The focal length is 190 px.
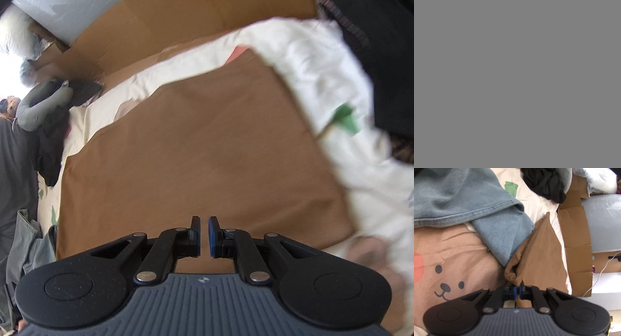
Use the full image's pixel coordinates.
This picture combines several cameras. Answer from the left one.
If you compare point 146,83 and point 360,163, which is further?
point 146,83

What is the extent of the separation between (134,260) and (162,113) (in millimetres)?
298

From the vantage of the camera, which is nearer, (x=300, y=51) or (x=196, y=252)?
(x=196, y=252)

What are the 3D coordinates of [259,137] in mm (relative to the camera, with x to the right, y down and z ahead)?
(69, -49, 241)

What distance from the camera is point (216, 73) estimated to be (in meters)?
0.31

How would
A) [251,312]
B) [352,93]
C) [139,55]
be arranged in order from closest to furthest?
[251,312] < [352,93] < [139,55]

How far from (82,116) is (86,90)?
156 millimetres

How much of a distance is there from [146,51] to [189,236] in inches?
24.16

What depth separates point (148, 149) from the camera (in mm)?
327

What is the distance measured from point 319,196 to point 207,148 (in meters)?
0.16

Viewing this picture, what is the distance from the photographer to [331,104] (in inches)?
8.43

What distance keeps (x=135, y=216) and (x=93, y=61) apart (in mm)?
640

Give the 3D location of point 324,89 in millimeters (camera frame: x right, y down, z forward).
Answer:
(175, -127, 224)

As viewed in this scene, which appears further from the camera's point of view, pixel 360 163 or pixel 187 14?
pixel 187 14

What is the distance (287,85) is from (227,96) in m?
0.10

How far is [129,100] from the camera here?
42.9cm

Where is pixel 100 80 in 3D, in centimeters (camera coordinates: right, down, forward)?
(-43.5, -39.2, 63.6)

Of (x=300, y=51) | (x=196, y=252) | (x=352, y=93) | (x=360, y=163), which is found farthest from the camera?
(x=300, y=51)

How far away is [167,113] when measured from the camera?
12.60 inches

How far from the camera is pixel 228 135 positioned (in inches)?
10.41

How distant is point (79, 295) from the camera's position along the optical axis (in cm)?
3.9

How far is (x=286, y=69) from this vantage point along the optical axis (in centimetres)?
26.6

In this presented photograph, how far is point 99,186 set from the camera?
36.8 cm
